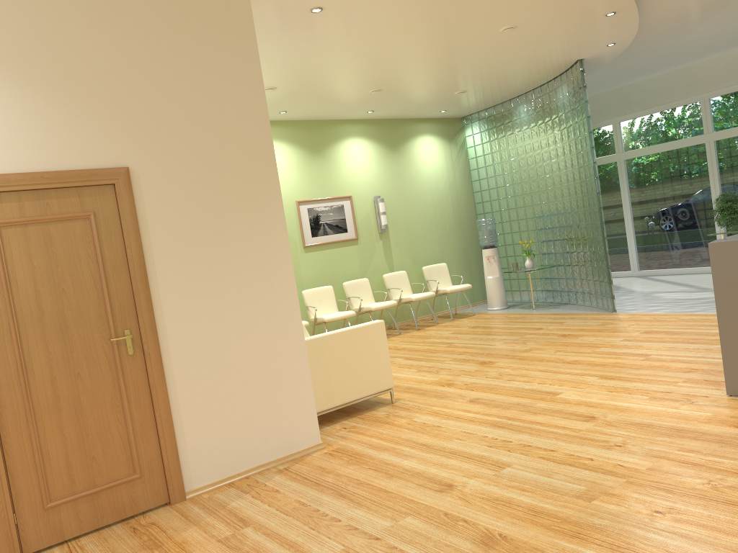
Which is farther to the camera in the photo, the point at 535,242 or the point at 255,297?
the point at 535,242

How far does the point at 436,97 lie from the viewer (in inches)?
367

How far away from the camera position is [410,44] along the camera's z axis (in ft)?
21.3

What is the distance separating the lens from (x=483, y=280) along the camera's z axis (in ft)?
37.9

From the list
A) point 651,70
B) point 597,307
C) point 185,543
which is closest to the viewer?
point 185,543

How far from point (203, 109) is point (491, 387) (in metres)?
3.32

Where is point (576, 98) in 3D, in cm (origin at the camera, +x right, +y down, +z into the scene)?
(281, -242, 867)

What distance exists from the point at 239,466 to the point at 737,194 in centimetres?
891

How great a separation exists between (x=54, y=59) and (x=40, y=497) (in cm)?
251

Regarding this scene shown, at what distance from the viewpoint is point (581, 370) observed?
18.9 feet

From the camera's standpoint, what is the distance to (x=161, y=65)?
409 cm

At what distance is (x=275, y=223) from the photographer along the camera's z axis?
178 inches

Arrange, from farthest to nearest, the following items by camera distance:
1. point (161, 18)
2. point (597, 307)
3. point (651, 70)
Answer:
point (651, 70) > point (597, 307) > point (161, 18)

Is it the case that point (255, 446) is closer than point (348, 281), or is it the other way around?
point (255, 446)

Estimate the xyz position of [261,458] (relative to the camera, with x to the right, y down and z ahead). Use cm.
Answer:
(-74, 125, 438)

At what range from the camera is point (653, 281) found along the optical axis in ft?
35.9

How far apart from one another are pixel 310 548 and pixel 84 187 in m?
2.42

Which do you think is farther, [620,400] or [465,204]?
[465,204]

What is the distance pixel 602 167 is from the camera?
1229 cm

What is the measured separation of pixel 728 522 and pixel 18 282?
3757mm

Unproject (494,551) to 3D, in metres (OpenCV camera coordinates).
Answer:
(0.56, 1.22, 2.84)

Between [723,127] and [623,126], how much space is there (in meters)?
1.80

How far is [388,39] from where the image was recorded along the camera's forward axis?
20.5 ft
